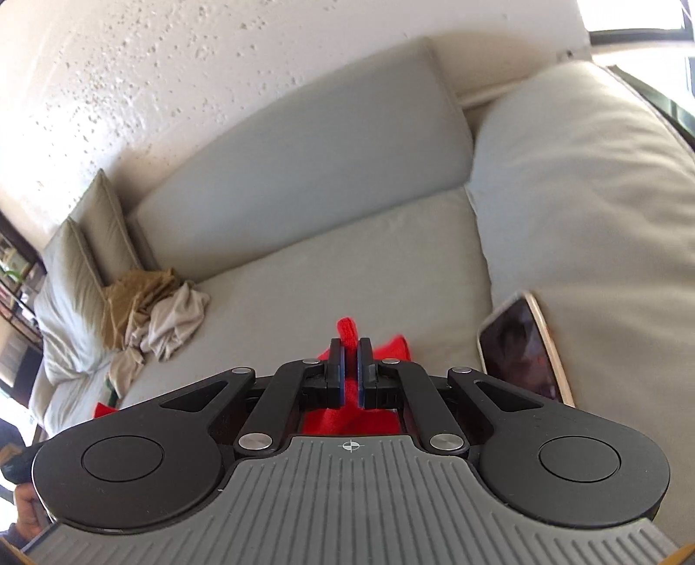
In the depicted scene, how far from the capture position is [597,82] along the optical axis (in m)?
0.307

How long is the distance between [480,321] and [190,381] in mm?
481

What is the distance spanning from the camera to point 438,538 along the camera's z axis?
0.113ft

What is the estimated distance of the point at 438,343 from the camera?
34.1 cm

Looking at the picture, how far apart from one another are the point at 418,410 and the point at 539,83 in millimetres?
535

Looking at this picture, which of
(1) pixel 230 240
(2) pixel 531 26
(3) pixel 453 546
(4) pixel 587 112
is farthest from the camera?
(1) pixel 230 240

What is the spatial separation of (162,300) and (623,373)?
84.4 cm

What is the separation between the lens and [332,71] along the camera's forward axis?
1.794 ft

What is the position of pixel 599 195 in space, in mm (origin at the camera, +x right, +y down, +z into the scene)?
(239, -78, 246)

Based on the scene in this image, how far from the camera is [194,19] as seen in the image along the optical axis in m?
0.450

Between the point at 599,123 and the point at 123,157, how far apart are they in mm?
1084

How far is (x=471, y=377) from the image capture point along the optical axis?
0.282ft

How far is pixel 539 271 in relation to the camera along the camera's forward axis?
0.280m

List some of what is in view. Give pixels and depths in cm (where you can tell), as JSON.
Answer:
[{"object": "pale cushion", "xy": [587, 196], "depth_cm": 25.7}, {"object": "phone", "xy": [521, 348], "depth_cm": 25.9}, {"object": "red garment", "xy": [348, 333]}]

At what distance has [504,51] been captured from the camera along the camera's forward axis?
18.16 inches

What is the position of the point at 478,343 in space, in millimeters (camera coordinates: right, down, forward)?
(128, 72, 318)

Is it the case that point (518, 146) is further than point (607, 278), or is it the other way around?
point (518, 146)

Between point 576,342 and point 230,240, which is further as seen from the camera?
point 230,240
